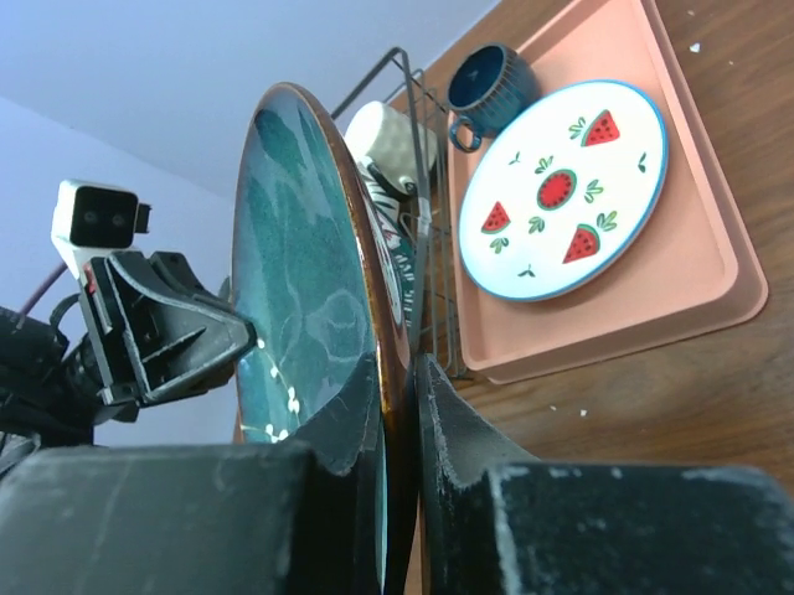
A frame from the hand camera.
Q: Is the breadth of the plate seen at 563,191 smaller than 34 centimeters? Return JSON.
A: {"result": true}
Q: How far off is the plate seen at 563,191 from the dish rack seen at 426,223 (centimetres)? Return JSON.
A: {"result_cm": 12.3}
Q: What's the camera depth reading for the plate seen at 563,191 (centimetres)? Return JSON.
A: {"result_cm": 42.2}
